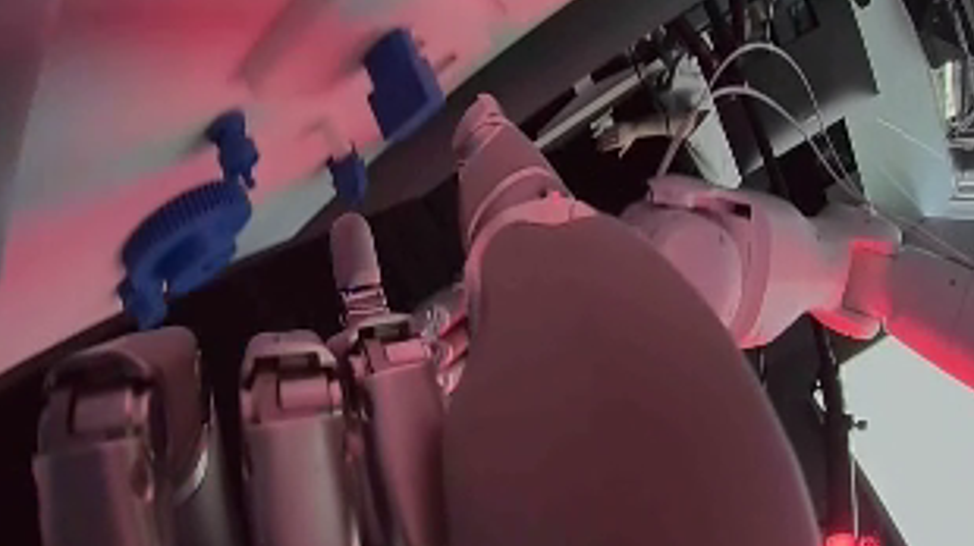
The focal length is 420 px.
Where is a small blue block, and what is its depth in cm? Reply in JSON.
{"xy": [403, 89], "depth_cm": 12.9}
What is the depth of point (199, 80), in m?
0.10
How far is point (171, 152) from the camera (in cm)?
11.3
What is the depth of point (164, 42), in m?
0.07
